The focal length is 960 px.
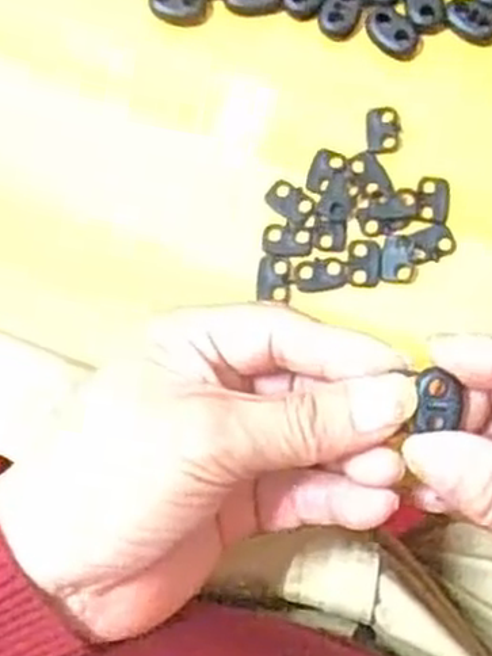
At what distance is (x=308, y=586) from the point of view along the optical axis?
0.353 metres

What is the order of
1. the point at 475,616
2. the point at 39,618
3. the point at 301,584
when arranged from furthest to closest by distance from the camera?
the point at 475,616, the point at 301,584, the point at 39,618

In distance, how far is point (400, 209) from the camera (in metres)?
0.359

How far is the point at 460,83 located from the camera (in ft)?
1.224

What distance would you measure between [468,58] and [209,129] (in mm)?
102

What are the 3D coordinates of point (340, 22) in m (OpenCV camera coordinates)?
(0.036, -0.116, 0.379)

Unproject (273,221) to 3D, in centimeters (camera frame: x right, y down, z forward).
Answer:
(1.0, -3.9, 35.9)

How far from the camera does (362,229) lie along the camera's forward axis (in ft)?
1.171

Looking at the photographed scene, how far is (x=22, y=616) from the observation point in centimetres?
26.5

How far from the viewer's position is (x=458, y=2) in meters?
0.381

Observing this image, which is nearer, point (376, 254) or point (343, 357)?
point (343, 357)

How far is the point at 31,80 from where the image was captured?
1.270 feet

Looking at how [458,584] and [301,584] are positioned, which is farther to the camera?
[458,584]

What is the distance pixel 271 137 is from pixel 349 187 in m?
0.036

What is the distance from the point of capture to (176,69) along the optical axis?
1.256ft

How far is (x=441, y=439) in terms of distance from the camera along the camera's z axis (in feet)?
0.901

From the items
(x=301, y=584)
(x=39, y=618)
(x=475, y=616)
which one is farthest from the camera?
(x=475, y=616)

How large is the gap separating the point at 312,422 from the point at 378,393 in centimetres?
2.2

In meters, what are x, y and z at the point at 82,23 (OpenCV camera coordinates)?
(-0.063, -0.117, 0.387)

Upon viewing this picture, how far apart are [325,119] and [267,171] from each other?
0.030 meters

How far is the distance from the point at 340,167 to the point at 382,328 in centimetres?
6.5

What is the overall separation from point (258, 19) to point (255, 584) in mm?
216
